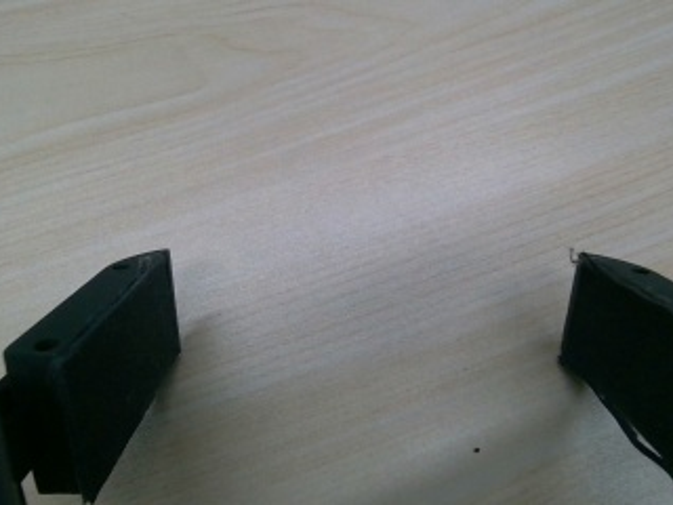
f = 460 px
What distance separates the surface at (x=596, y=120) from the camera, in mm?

135 millimeters

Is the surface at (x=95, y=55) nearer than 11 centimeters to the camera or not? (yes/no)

no

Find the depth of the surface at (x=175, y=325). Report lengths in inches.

3.8 inches

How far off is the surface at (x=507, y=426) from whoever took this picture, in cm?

9.5 centimeters

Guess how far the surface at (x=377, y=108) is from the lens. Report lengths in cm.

13.7 centimeters

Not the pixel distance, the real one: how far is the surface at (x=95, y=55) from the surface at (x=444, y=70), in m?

0.113 meters

